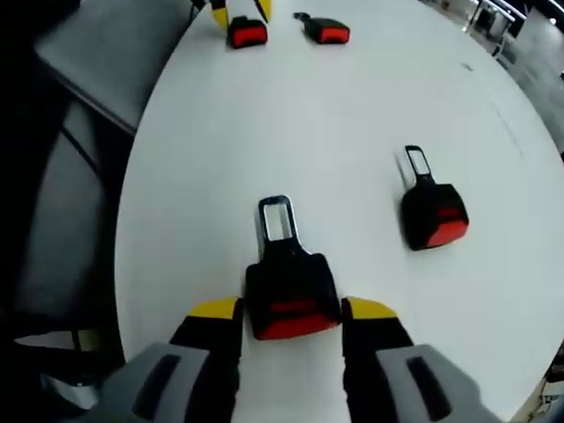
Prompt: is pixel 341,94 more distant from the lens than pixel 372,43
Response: no

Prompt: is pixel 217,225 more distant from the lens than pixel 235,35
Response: no

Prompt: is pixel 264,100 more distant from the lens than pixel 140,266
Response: yes

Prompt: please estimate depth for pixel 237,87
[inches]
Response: approximately 7.6 inches

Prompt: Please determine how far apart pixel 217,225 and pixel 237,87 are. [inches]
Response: approximately 5.8 inches

